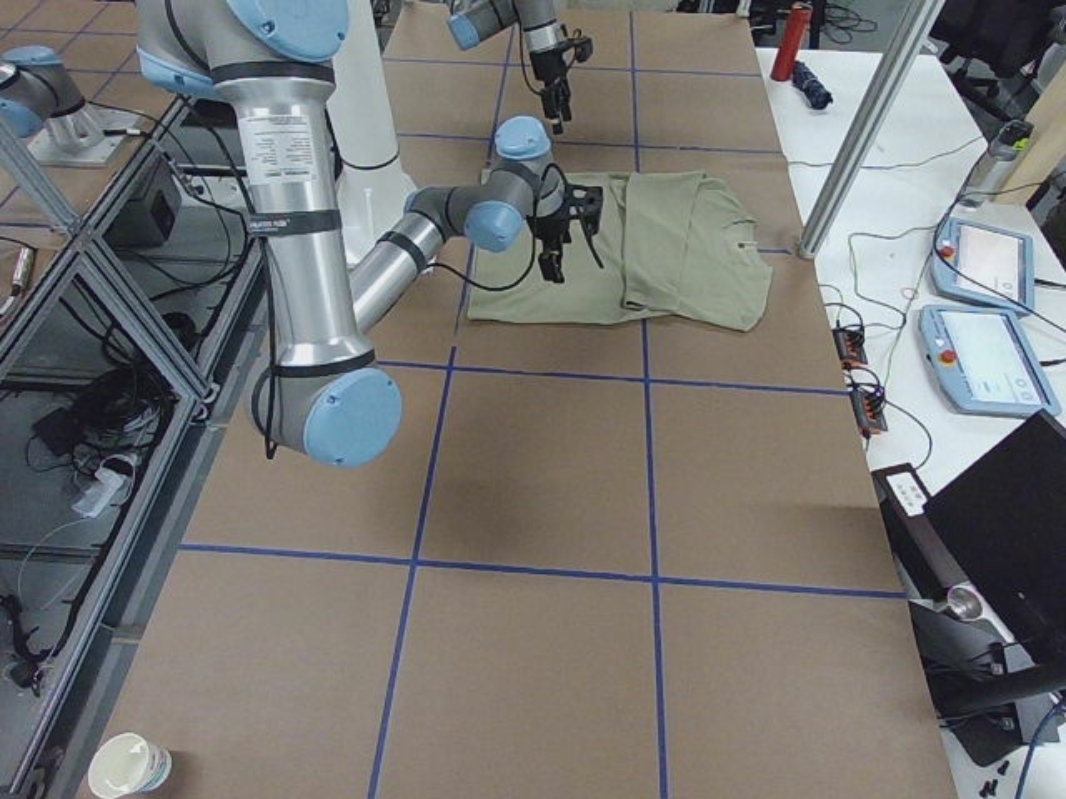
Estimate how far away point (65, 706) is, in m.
1.592
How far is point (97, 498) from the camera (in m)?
1.841
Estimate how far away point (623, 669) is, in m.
0.927
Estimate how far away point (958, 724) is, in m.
0.966
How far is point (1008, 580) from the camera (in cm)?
89.9
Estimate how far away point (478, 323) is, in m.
1.314
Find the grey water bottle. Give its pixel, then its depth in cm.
(1010, 143), 157.6 cm
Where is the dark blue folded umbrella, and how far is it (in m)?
(806, 82), 2.017 m
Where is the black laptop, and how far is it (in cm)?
(1003, 518), 87.3 cm
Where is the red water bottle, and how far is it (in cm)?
(793, 40), 197.8 cm
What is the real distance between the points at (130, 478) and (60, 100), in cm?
105.1
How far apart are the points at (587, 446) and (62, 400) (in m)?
1.911
